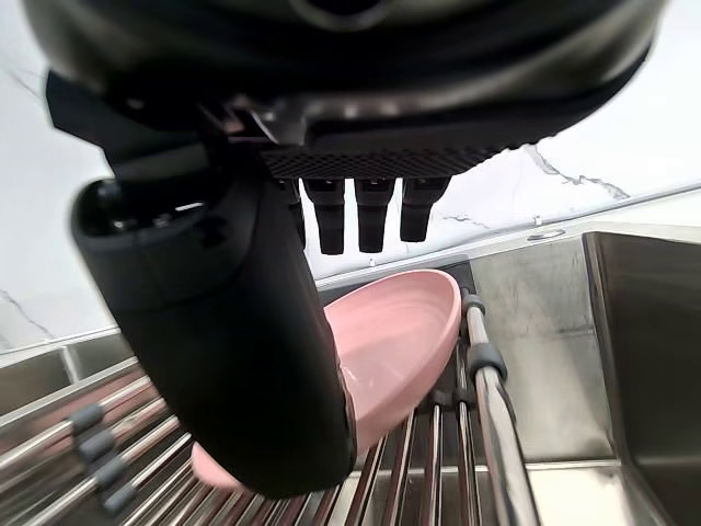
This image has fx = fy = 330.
- Which is nearer to us in this shot, the spot at pixel (65, 367) or the spot at pixel (22, 212)?
- the spot at pixel (65, 367)
- Which object has the greater depth, the spot at pixel (562, 250) or the steel drain rack at (487, 416)?
- the spot at pixel (562, 250)
- Who is nearer to the camera, the spot at pixel (54, 507) or the spot at pixel (502, 412)?
- the spot at pixel (502, 412)
